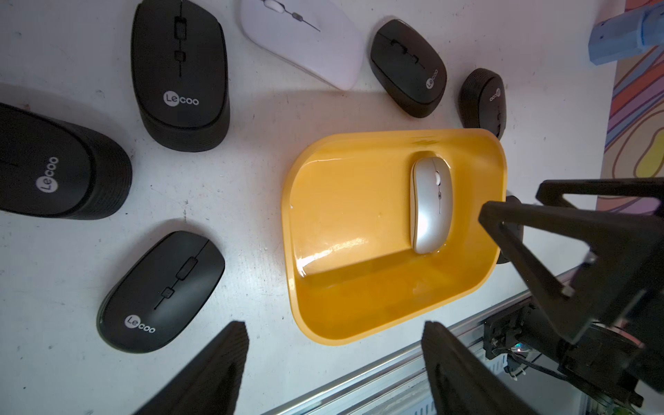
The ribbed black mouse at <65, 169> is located 0.182 meters from the end effector's fingertips.
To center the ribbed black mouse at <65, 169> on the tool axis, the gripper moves 0.162 meters to the left and 0.042 meters up.
